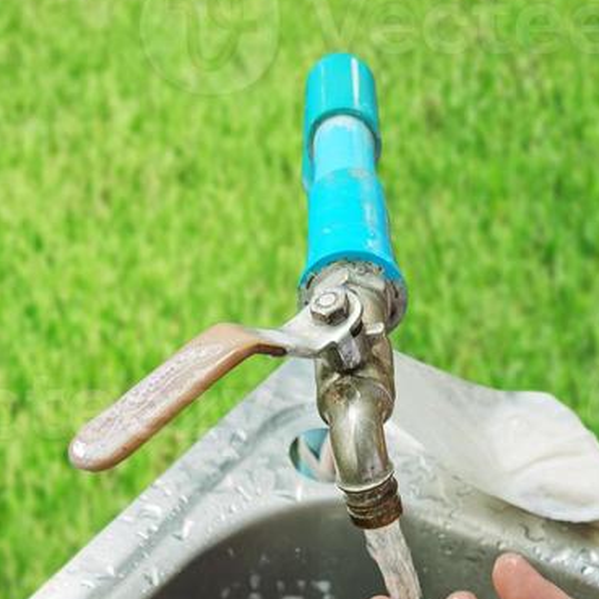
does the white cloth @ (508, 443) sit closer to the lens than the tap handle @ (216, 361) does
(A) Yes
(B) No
B
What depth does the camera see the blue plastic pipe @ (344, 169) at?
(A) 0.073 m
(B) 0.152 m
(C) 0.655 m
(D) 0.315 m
C
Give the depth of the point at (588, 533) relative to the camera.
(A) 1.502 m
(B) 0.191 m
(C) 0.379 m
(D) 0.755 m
D
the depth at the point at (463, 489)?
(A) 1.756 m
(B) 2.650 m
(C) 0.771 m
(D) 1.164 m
C
